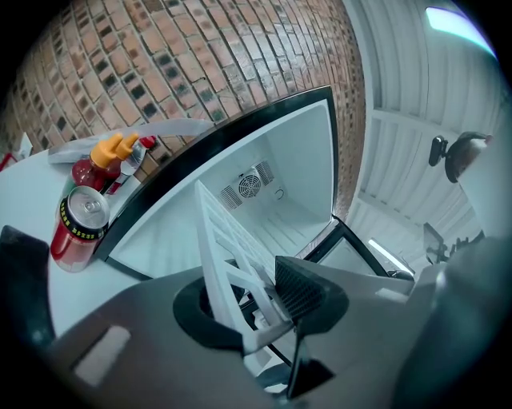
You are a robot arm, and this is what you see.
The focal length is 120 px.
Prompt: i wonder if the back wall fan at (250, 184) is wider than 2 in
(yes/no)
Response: yes

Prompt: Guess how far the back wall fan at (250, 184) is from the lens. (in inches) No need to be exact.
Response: about 16 in

